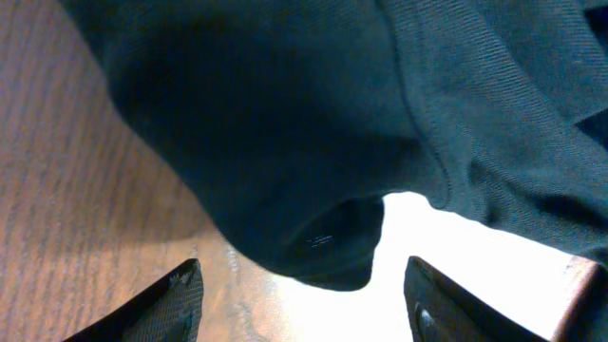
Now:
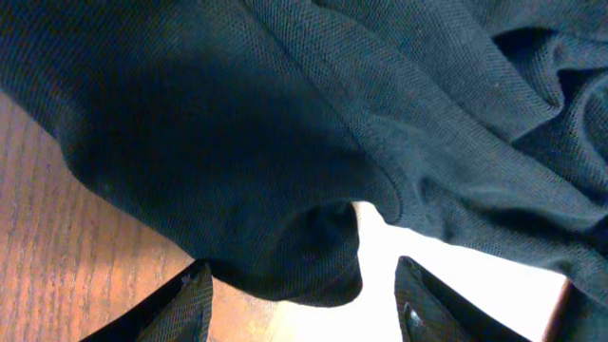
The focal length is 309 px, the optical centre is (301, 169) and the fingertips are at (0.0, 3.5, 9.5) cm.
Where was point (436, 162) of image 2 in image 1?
[490, 146]
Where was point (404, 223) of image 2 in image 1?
[451, 208]
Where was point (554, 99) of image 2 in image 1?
out of view
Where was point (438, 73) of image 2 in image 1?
[519, 45]
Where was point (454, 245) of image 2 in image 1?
[496, 230]
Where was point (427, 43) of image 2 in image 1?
[513, 14]
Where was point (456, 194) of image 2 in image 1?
[505, 179]
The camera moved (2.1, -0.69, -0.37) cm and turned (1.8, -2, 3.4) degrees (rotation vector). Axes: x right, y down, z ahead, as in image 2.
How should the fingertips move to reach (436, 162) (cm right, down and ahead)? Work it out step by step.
Match in image 1: (490, 146)
Lens distortion: small
Corrected for the turn = (490, 146) rotated by (-1.8, 2, -3.4) degrees = (503, 144)
Disparity in x = 503 - 436 = 67 px
Pixels from centre = 503 - 301 = 202 px
Depth = (focal length * move right - pixels from centre * move ahead) / disparity = (309 * 2.1 - 202 * (-0.37)) / 67 = (648.9 - (-74.74)) / 67 = 723.64 / 67 = 10.8 cm
Right of the camera = (x - centre x) * depth / focal length = (436 - 301) * 10.8 / 309 = 4.7 cm
Down from the camera = (y - centre y) * depth / focal length = (162 - 169) * 10.8 / 309 = -0.2 cm
From the fingertips = (right, down, depth) - fingertips = (4.7, -0.2, 10.8) - (0.0, 3.5, 9.5) = (4.7, -3.7, 1.3) cm
Would closing now pinch that exact spot? no
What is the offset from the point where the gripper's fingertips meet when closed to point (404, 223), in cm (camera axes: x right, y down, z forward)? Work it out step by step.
Match in image 1: (451, 208)
Lens distortion: small
Corrected for the turn = (451, 208) rotated by (-1.8, 2, -3.4) degrees = (468, 209)
Disparity in x = 468 - 404 = 64 px
Pixels from centre = 468 - 301 = 167 px
Depth = (focal length * move right - pixels from centre * move ahead) / disparity = (309 * 2.1 - 167 * (-0.37)) / 64 = (648.9 - (-61.79)) / 64 = 710.69 / 64 = 11.1 cm
Right of the camera = (x - centre x) * depth / focal length = (404 - 301) * 11.1 / 309 = 3.7 cm
Down from the camera = (y - centre y) * depth / focal length = (223 - 169) * 11.1 / 309 = 1.9 cm
From the fingertips = (right, down, depth) - fingertips = (3.7, 1.9, 11.1) - (0.0, 3.5, 9.5) = (3.7, -1.6, 1.6) cm
Would closing now pinch that exact spot? no
